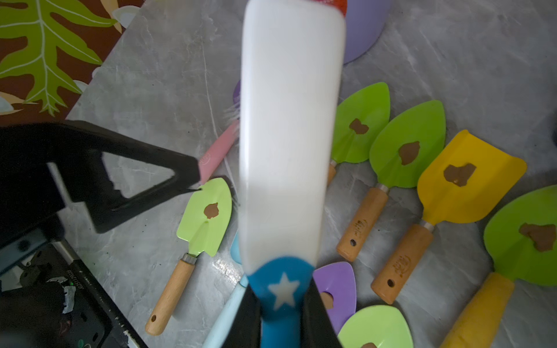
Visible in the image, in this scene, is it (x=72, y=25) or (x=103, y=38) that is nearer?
(x=72, y=25)

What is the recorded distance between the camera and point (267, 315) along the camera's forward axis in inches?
2.65

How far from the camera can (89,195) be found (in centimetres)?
12.1

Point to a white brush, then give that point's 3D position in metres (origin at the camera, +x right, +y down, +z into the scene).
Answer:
(289,136), at (0.004, -0.011, 0.064)

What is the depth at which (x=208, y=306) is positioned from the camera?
258 millimetres

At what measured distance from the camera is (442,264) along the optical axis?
0.208 meters

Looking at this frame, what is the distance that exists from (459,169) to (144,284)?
16.91 inches

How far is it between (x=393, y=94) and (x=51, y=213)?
343mm

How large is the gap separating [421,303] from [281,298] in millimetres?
221

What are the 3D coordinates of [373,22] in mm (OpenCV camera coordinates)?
(113, -164, 228)

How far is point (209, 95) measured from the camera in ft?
1.083

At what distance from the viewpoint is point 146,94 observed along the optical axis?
0.365 meters

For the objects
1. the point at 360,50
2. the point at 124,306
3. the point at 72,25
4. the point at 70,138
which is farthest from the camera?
the point at 72,25

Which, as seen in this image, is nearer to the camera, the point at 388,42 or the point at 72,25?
the point at 388,42

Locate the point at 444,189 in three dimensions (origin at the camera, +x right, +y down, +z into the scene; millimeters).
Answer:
(186, 17, 218)

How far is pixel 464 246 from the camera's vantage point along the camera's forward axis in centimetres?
20.7

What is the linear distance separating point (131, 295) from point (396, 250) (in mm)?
361

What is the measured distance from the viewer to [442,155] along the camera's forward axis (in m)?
0.213
